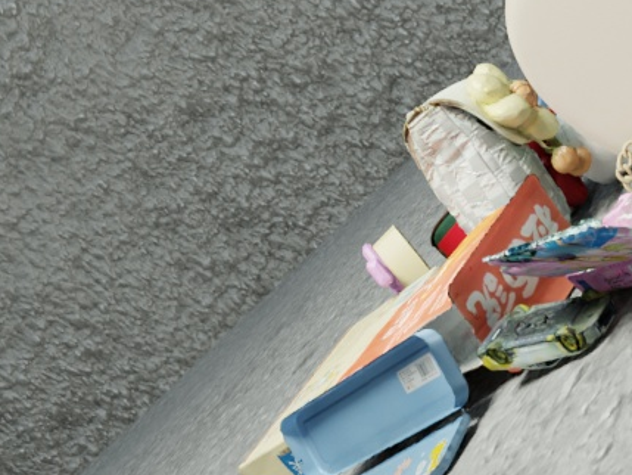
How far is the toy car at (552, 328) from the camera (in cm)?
89.8
